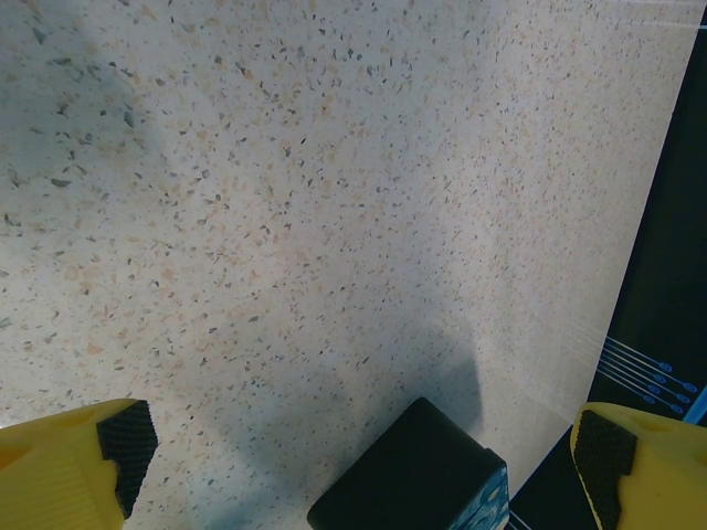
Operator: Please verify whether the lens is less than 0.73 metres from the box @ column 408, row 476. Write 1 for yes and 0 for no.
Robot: 1
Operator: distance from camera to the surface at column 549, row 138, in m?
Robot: 0.285 metres.
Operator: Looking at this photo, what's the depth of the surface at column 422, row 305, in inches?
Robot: 10.8 inches.
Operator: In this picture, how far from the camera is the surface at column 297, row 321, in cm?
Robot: 20.6 centimetres.
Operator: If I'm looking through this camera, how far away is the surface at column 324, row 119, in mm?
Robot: 166 millimetres.
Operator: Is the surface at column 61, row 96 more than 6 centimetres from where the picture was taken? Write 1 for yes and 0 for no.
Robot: 1
